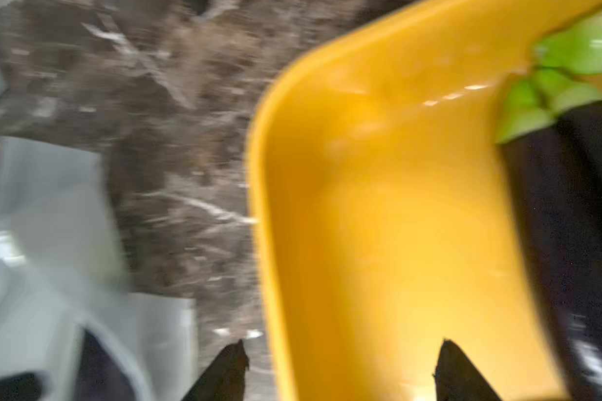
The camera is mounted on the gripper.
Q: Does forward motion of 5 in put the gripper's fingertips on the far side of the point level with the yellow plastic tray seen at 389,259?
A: Yes
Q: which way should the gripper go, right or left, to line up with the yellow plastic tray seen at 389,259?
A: Right
